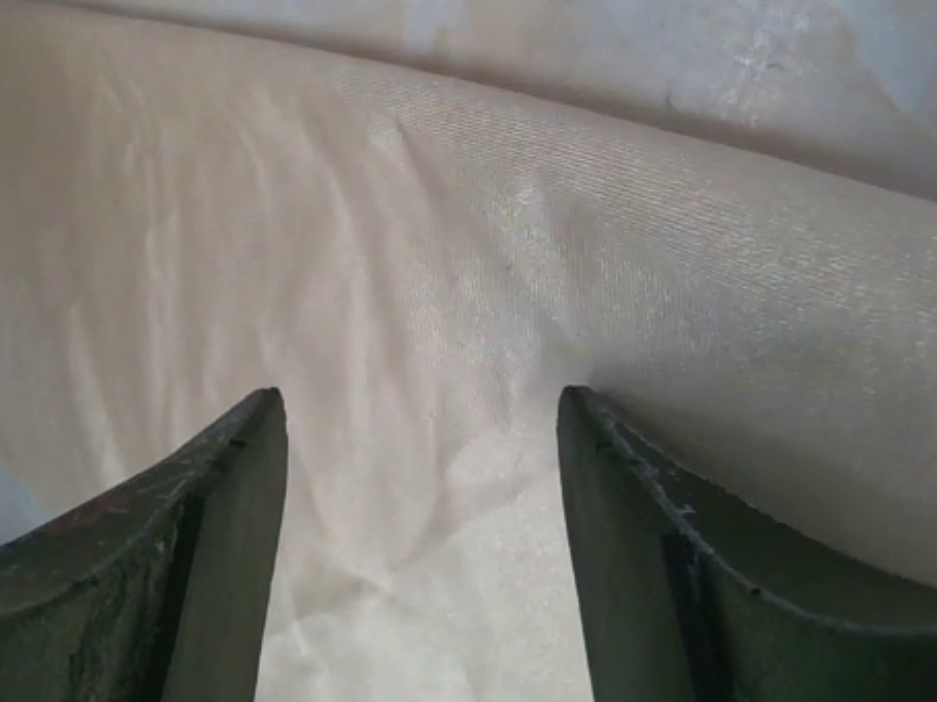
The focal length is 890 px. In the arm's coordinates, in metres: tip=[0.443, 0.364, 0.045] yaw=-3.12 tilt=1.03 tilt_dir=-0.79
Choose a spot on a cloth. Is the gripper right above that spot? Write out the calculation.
Cloth: pixel (402, 243)
Going straight down, the gripper lands at: (512, 380)
Offset right in the picture ≈ -0.031 m
Offset up in the picture ≈ 0.022 m
Picture right, in the arm's axes = (cos(yaw), sin(yaw)) = (cos(-3.12), sin(-3.12)) = (-1.000, -0.022)
Picture up, in the arm's axes = (-sin(yaw), cos(yaw)) = (0.022, -1.000)
Move = offset right * picture right + offset up * picture up = -0.031 * (-1.000, -0.022) + 0.022 * (0.022, -1.000) = (0.031, -0.021) m
Goal = tip + move = (0.443, 0.364) + (0.031, -0.021) = (0.474, 0.343) m
Distance to move = sqrt(0.031^2 + (-0.021)^2) = 0.037 m
Lined up (within 0.02 m)? 0.037 >= 0.02, so no
